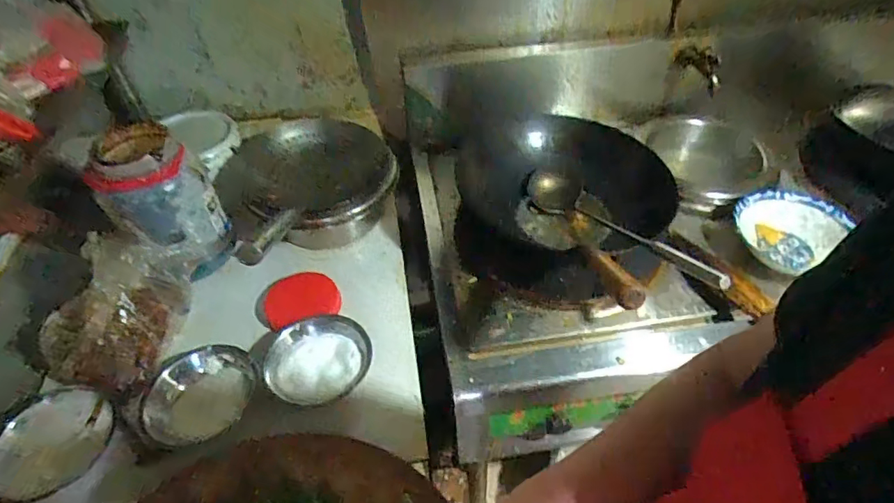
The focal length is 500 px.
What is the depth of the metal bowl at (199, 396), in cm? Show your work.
Edges: (142, 397), (251, 397)
True size ≈ 16.3 cm
Apparent size = 251 - 142 = 109 px
Depth = focal length × true size / apparent size = 500 × 16.3 / 109 = 74.8 cm
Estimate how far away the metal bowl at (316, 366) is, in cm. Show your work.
Edges: (261, 362), (371, 362)
True size ≈ 17.4 cm
Apparent size = 371 - 261 = 110 px
Depth = focal length × true size / apparent size = 500 × 17.4 / 110 = 79.1 cm
